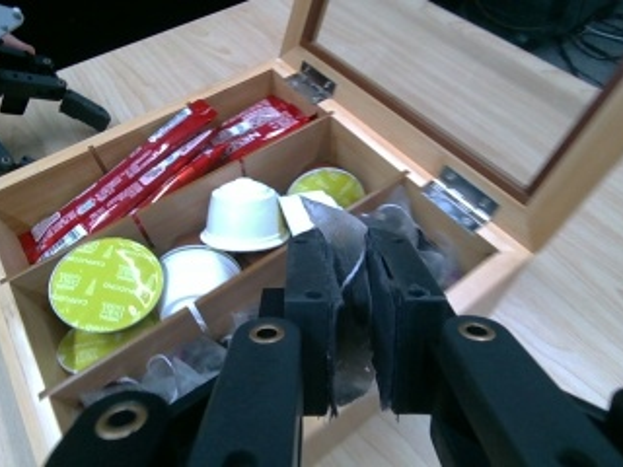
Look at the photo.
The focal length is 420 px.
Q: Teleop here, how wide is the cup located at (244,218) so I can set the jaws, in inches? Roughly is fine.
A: Something like 2in.
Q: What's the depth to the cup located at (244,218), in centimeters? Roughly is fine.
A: 23cm or so.
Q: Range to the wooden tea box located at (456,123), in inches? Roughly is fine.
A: About 10in from the camera.
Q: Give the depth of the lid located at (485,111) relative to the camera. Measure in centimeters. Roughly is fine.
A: Estimated at 23cm.
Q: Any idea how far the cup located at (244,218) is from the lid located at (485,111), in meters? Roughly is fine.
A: Approximately 0.15m.
